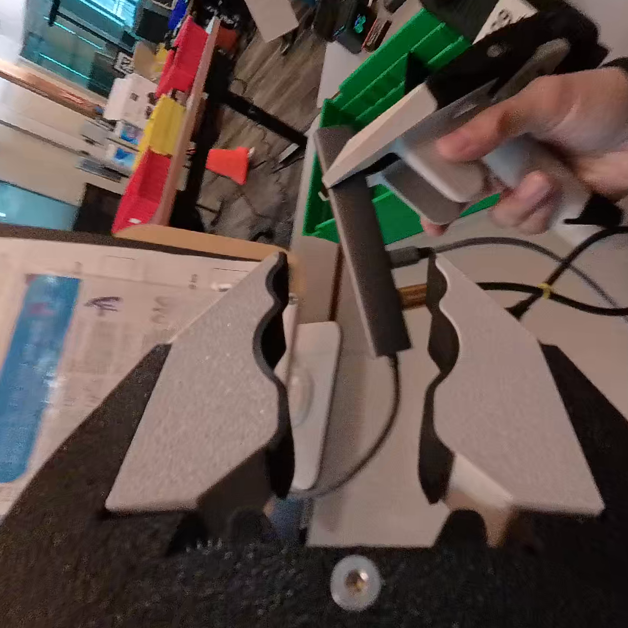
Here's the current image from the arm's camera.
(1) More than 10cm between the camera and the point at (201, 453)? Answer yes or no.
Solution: no
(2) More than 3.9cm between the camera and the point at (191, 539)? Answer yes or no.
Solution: yes
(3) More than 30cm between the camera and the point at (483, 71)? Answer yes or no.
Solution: no
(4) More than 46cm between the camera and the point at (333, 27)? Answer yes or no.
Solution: yes
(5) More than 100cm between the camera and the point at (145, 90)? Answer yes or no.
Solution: yes
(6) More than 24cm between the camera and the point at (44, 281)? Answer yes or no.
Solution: yes
